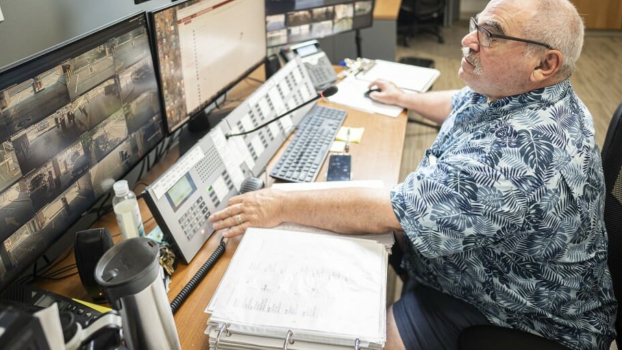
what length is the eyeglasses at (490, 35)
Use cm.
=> close to 15.5 centimetres
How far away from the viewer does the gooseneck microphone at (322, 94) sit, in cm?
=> The gooseneck microphone at (322, 94) sits about 129.1 centimetres away.
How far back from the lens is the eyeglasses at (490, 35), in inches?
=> 41.0 inches from the camera.
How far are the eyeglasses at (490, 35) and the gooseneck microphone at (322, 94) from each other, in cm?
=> Around 38.9 centimetres.
